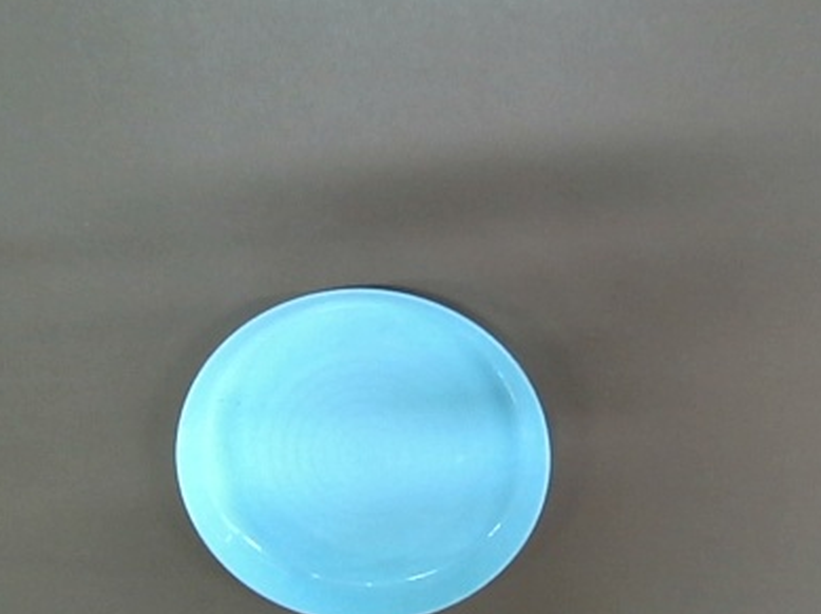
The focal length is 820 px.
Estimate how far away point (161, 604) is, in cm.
44.5
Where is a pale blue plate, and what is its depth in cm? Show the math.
Position in the image: (364, 439)
Edge pixels: (176, 455), (549, 455)
Apparent span = 549 − 176 = 373 px
Actual span ≈ 18.8 cm
Distance = focal length × actual span ÷ apparent span = 820 × 18.8 ÷ 373 = 41.3 cm
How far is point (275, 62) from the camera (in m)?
0.360
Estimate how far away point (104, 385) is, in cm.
40.3
